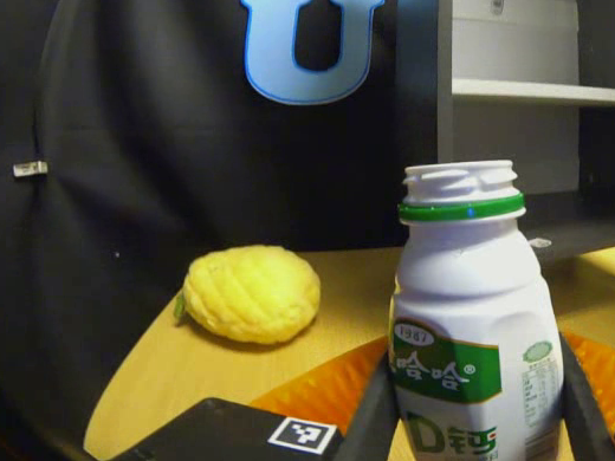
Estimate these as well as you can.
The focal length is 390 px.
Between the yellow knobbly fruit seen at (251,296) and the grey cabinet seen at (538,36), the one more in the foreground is the yellow knobbly fruit.
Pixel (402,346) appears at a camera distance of 112 millimetres.
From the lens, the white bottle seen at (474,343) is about 93 millimetres away.
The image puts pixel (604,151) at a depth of 485 millimetres.
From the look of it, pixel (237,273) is 470 millimetres from the camera.
